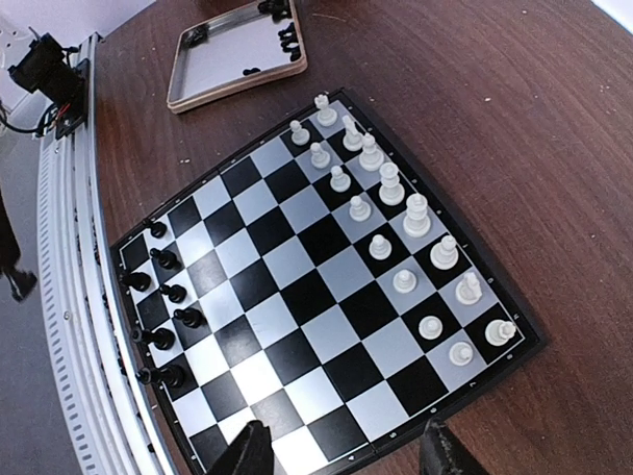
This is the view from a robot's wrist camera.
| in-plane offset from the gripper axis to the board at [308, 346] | 0.023 m left; 0.074 m down |
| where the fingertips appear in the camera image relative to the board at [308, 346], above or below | below |
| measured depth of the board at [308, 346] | 0.242 m |
